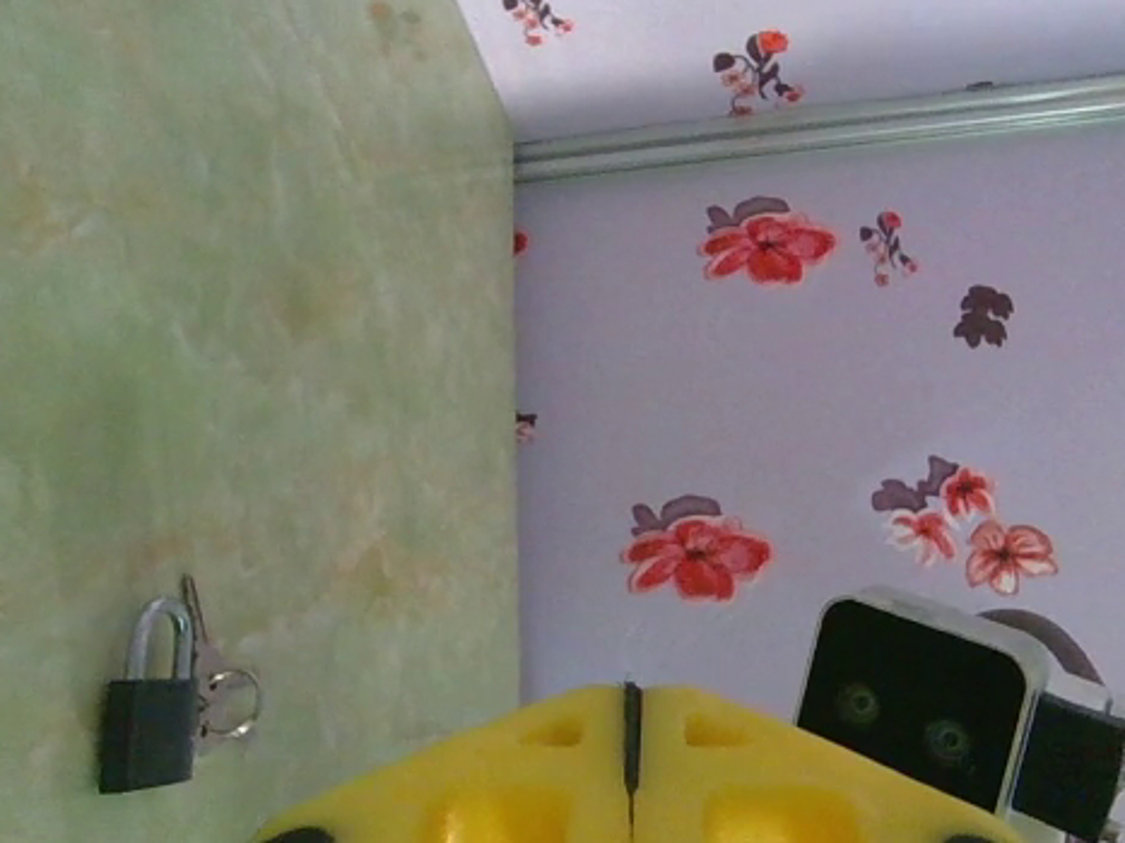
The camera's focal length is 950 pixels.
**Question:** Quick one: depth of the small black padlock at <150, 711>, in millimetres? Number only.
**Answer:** 253

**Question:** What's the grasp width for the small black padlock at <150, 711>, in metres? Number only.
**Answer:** 0.026

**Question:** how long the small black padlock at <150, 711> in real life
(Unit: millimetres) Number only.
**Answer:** 48

